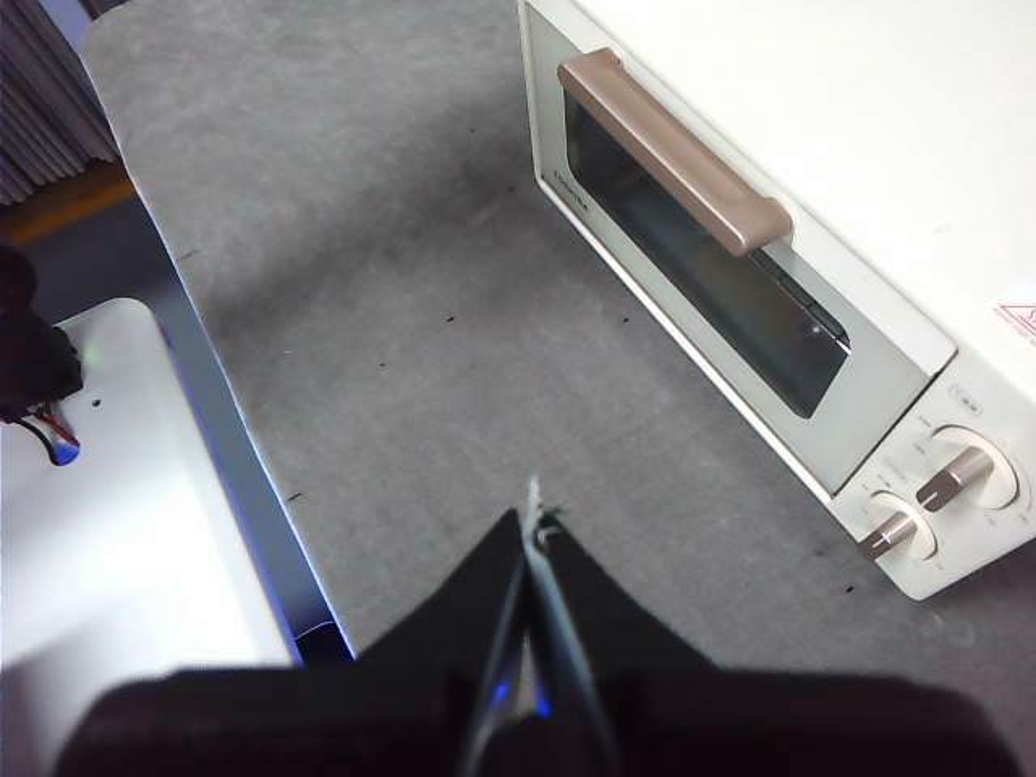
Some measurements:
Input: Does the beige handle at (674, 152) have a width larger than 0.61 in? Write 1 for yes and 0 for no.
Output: 1
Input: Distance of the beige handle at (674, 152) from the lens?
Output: About 12.3 in
